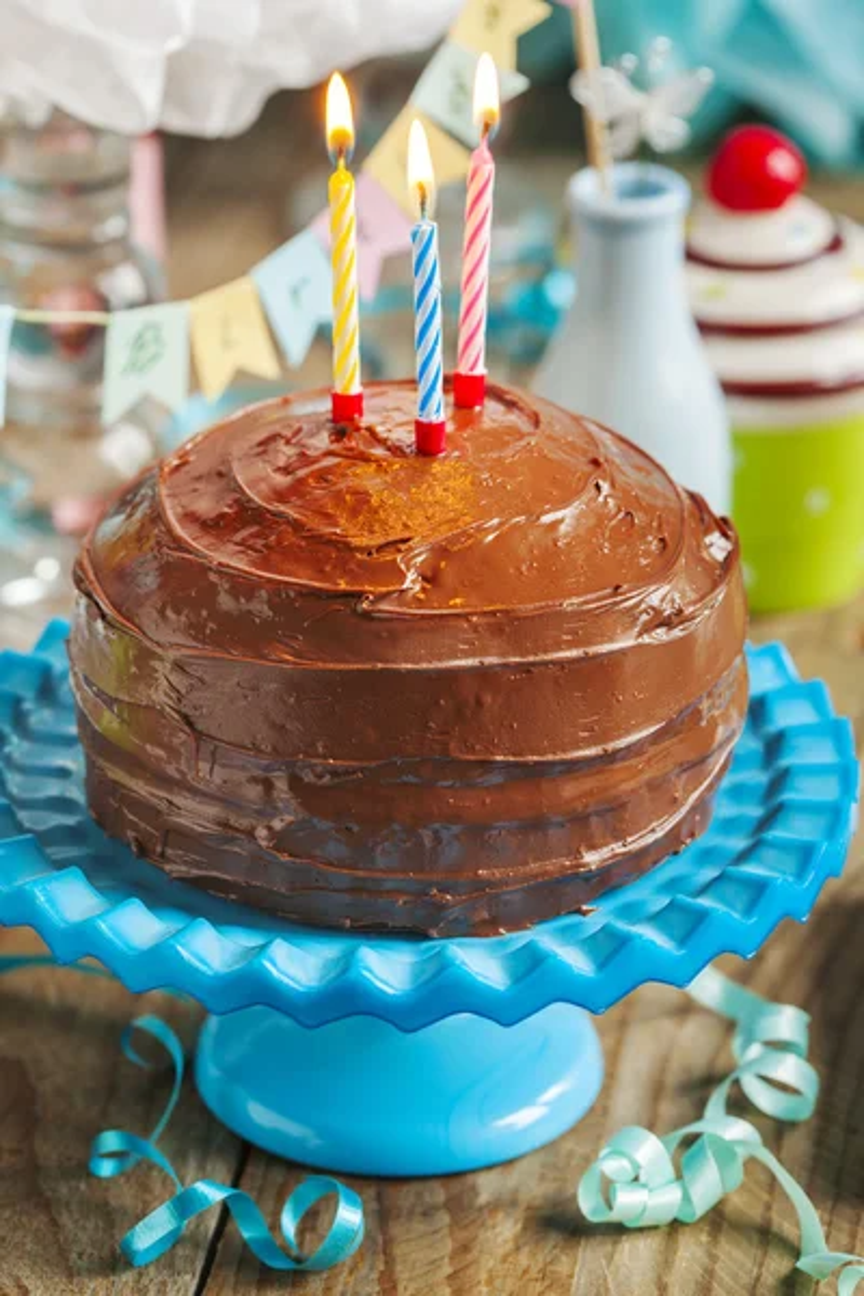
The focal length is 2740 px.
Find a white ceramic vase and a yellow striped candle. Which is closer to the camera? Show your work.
White ceramic vase: pixel (640, 327), depth ~ 92.4 cm
Yellow striped candle: pixel (344, 253), depth ~ 71.9 cm
Comparison: 71.9 < 92.4
Answer: yellow striped candle
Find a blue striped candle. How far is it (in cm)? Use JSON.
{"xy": [426, 303], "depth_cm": 71.1}
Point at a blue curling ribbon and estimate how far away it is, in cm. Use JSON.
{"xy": [210, 1193], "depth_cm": 71.4}
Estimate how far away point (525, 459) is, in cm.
71.6
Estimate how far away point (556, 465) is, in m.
0.717
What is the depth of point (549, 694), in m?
0.678
